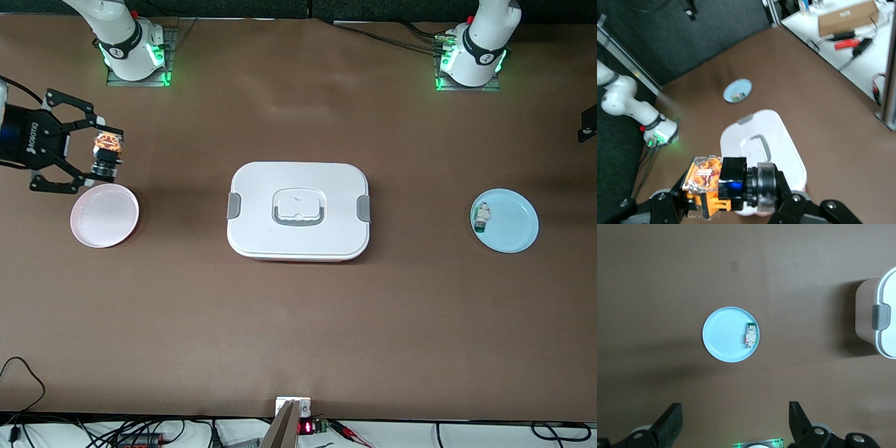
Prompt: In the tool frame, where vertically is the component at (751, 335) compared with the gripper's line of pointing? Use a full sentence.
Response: Looking through the wrist camera, the vertical separation between the gripper's forward line and the component at (751, 335) is 0.03 m up.

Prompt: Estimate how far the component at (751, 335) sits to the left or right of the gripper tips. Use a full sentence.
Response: In the left-right direction, the component at (751, 335) is displaced from the claw by 0.02 m right.

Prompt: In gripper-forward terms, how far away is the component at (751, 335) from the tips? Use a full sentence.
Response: Depth-wise, along the approach, the component at (751, 335) lies in front of the fingers by 0.41 m.

